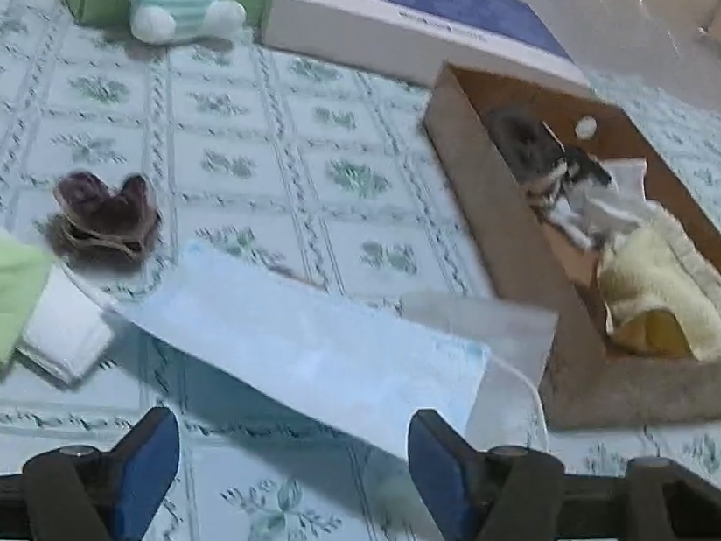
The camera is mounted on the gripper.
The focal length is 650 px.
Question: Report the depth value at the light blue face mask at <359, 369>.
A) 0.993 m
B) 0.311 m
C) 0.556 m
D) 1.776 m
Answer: B)

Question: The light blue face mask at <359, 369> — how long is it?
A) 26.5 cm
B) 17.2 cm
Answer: B)

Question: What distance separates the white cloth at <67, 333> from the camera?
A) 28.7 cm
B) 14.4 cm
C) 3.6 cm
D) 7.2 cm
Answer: A)

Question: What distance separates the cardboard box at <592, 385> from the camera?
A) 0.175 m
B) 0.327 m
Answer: B)

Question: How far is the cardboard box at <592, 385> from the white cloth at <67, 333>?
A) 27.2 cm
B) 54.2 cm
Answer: A)

